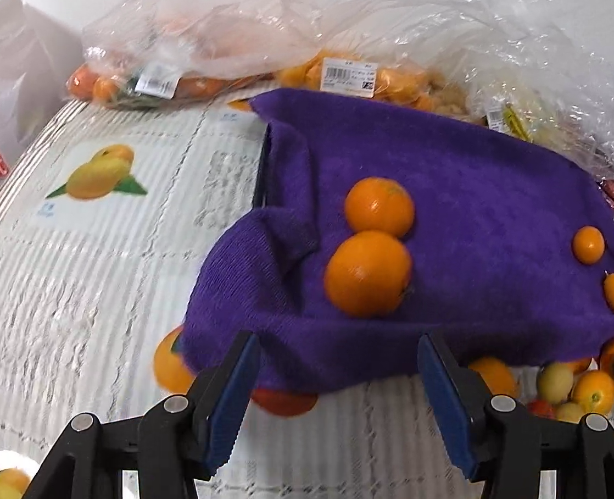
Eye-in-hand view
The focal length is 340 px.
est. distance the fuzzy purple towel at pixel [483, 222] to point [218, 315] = 0.204 meters
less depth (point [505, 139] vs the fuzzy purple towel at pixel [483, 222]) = the fuzzy purple towel at pixel [483, 222]
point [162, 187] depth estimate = 0.217 meters
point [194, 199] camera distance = 0.213 meters
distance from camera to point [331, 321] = 0.132 meters
